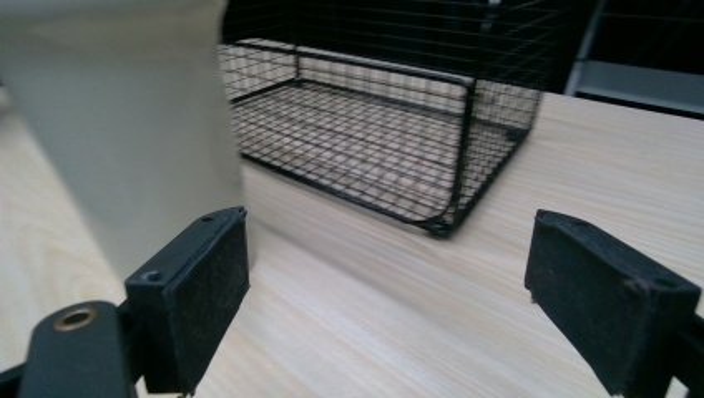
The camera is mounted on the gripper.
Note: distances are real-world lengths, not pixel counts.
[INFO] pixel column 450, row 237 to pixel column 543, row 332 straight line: 8 centimeters
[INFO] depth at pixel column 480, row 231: 25 centimeters
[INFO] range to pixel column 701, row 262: 22 centimeters
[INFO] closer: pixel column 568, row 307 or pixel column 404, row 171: Pixel column 568, row 307
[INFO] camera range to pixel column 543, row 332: 18 centimeters
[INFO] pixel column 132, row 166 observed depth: 15 centimeters
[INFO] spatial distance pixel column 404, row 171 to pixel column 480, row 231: 9 centimeters
